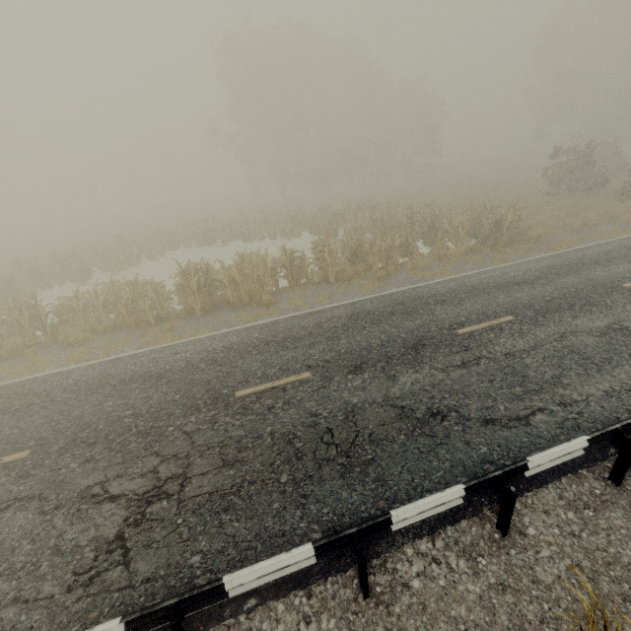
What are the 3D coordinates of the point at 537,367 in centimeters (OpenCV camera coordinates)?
(480, 112, 681)

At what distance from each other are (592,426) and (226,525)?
6.22 meters

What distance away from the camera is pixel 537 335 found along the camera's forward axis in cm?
780

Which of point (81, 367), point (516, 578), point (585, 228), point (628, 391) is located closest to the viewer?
point (516, 578)

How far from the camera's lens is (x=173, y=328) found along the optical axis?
11203 millimetres

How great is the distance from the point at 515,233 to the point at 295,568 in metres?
17.0

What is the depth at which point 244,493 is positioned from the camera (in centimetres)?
501

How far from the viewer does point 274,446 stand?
18.8 feet

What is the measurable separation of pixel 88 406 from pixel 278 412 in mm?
4660

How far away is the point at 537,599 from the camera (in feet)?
11.9

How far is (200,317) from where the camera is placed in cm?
1185

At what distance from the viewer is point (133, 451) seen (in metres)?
6.00

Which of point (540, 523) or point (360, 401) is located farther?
point (360, 401)

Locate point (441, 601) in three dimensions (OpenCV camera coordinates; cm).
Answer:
(148, 338, 373)

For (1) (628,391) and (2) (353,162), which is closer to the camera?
(1) (628,391)

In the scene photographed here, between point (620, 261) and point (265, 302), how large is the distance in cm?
1283

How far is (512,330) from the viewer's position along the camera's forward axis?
8117 mm

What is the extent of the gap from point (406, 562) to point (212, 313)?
10.1m

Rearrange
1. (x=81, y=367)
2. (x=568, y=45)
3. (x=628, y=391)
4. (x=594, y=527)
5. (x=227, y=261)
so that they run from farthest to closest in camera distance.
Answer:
(x=568, y=45)
(x=227, y=261)
(x=81, y=367)
(x=628, y=391)
(x=594, y=527)

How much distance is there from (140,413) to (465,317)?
8633 mm

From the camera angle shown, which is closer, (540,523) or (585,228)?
(540,523)
